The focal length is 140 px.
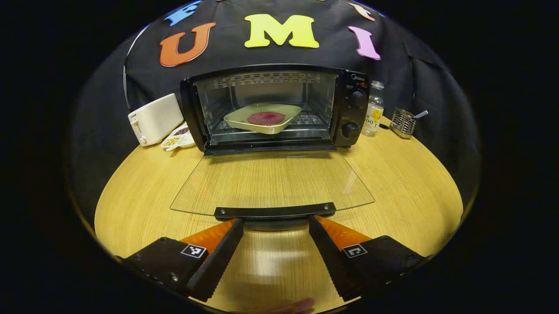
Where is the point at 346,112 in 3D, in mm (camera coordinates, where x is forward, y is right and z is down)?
(223, 128, -99)

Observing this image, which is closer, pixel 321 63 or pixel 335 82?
pixel 335 82

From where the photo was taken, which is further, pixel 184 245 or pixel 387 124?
pixel 387 124

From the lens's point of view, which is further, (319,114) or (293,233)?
(319,114)

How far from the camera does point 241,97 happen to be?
0.406 metres

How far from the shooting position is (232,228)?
11.5cm

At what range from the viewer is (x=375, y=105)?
11.78 inches

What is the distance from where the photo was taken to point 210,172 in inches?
10.01

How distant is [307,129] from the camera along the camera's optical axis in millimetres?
277

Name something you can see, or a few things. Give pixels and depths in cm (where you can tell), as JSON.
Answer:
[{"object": "pale square plate", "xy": [262, 118], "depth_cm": 28.9}, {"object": "round wooden table", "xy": [406, 192]}, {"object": "white toaster", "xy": [155, 119]}, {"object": "small clear bottle", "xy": [374, 110]}, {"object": "black electric oven", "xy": [279, 109], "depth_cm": 32.6}, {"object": "wire holder", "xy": [402, 123]}]

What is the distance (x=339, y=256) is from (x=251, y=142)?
0.828 feet

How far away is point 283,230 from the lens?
15.9cm

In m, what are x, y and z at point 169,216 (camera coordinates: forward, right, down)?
(0.163, -0.184, 0.110)

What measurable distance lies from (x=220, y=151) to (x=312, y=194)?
0.202 metres

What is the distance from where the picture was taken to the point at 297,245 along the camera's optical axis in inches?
5.52

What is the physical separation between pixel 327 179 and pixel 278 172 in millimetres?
90

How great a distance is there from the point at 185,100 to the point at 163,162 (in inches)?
8.75

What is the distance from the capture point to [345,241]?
0.082 meters
